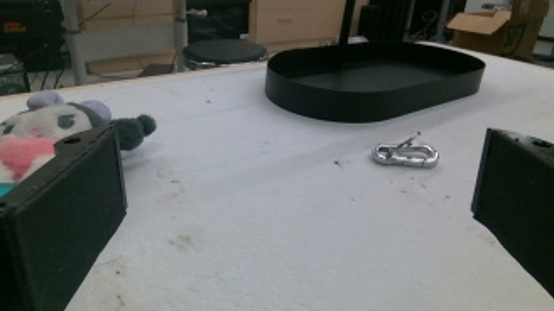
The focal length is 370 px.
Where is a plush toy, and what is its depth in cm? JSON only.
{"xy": [43, 129], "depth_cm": 18.2}
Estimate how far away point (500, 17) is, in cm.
208.0
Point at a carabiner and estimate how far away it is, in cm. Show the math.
Pixel: (407, 154)
Edge pixels: (372, 150), (434, 150)
Apparent size = 434 − 372 = 62 px
Physical size ≈ 4.8 cm
Distance from the camera = focal length × physical size ÷ apparent size = 370 × 4.8 ÷ 62 = 28.6 cm
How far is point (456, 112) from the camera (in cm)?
37.2
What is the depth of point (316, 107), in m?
0.330
